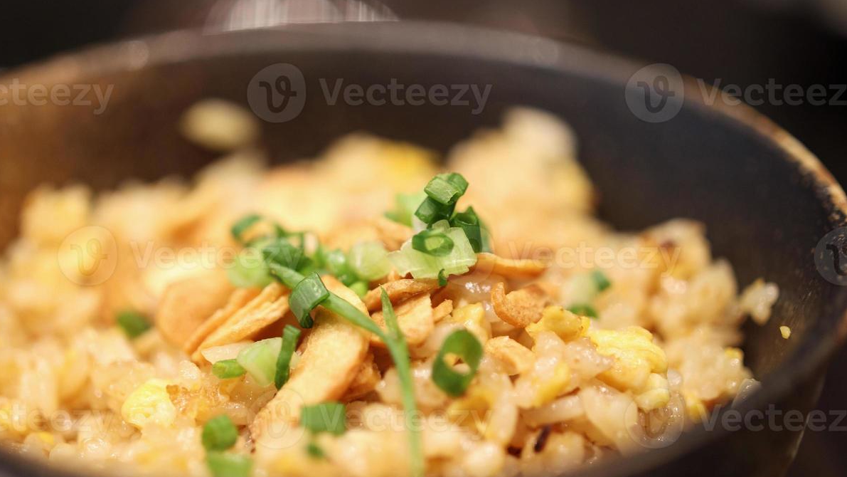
The scrambled egg piece near x=629, y=357 is how far from the camera in centimeters? Round it. Return JSON.
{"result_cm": 15}
In the actual world, the fried garlic chip near x=318, y=364 is how far from the scrambled egg piece near x=629, y=357 in centimeters? Round it. Return JSON.
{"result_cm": 4}
How far does the camera sit from the fried garlic chip near x=318, y=364 in centimeters? Round it. Return JSON.
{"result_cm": 15}
When you look at this picture and think about how far things are from the camera, which would you say is nearer, the fried rice or the green onion sliver near x=461, y=352? Return JSON.
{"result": "green onion sliver"}
The surface at x=353, y=144 and the surface at x=734, y=297: which one is nearer to the camera? Return JSON.
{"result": "surface at x=734, y=297"}
